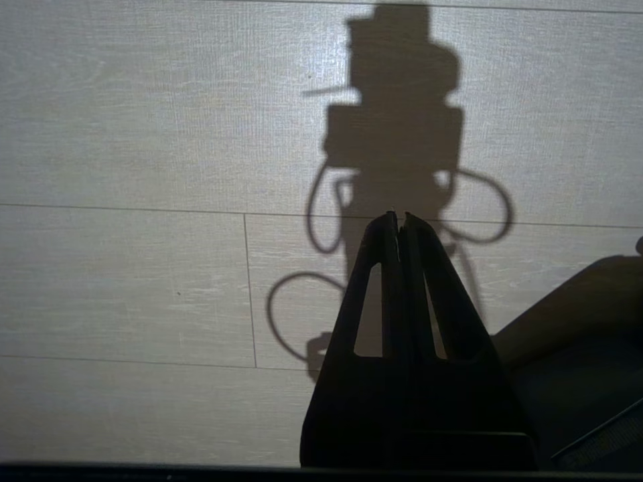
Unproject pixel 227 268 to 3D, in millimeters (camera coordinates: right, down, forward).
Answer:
(-102, 30, 485)

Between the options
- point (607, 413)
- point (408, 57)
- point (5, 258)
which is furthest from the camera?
point (5, 258)

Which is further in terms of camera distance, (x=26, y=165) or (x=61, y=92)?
(x=26, y=165)

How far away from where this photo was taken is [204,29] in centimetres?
40.1

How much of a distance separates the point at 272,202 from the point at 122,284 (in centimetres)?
20.4

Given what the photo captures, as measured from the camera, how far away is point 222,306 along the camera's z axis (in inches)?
19.87

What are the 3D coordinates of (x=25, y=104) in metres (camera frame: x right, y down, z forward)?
(-0.287, -0.133, 0.448)

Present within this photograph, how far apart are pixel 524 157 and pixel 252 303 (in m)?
0.327

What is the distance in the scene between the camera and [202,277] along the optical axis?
1.619 feet

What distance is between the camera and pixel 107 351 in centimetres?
55.0

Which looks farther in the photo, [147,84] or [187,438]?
[187,438]

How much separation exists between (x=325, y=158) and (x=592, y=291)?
32.1 centimetres

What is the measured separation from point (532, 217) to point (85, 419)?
61.2 cm

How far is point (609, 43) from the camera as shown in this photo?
36.3 centimetres

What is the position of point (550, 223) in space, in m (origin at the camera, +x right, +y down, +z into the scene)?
(0.235, -0.018, 0.427)

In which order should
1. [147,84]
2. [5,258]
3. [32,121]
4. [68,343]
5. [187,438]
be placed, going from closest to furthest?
1. [147,84]
2. [32,121]
3. [5,258]
4. [68,343]
5. [187,438]

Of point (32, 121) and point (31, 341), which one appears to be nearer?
point (32, 121)

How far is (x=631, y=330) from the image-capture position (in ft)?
1.501

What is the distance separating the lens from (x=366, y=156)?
425mm

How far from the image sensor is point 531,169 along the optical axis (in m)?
0.411

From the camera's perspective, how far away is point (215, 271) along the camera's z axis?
19.24 inches

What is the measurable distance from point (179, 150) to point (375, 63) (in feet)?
0.685

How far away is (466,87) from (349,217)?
167 millimetres
